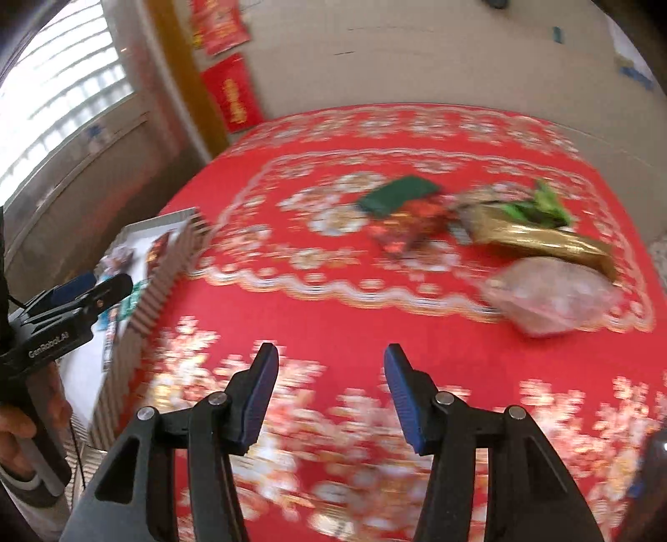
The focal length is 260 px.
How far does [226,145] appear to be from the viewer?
753 millimetres

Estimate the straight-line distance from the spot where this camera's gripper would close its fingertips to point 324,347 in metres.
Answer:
0.061

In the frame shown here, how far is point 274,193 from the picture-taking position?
0.342 m

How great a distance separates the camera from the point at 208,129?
0.669 m

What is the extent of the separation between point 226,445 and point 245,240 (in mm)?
256

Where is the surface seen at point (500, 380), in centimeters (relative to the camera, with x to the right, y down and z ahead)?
(11.6, 6.8, 13.9)

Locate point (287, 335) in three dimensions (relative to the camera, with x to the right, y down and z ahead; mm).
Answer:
(-35, 44, 202)

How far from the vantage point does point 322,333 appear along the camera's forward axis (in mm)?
196

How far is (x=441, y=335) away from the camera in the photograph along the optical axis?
17.2 centimetres

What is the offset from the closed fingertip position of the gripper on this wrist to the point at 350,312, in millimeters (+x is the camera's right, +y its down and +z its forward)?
(15, -12, 73)

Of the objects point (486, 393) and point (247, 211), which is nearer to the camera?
point (486, 393)

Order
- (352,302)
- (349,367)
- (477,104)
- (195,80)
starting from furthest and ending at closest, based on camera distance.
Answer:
1. (195,80)
2. (477,104)
3. (352,302)
4. (349,367)

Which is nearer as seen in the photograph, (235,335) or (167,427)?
(167,427)

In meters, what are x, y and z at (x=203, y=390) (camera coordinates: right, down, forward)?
(-0.107, 0.092, 0.185)

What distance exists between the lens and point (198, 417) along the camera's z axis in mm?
64

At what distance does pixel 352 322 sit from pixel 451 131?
399mm

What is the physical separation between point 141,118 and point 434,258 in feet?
2.649

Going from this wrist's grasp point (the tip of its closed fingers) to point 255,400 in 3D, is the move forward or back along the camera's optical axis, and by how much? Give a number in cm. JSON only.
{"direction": "back", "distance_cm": 4.7}

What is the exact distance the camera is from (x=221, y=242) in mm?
300

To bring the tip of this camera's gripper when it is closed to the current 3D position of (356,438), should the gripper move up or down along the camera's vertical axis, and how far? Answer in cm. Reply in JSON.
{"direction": "down", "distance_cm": 6.5}

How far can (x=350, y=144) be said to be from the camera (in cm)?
39.4

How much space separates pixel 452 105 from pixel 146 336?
2.430 ft

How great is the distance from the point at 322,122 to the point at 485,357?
567mm

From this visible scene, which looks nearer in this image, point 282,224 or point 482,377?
point 482,377

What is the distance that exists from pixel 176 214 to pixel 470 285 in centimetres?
37.6

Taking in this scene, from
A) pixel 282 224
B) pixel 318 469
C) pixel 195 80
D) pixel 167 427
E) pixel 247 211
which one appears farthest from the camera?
pixel 195 80

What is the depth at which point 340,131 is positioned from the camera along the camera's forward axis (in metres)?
0.447
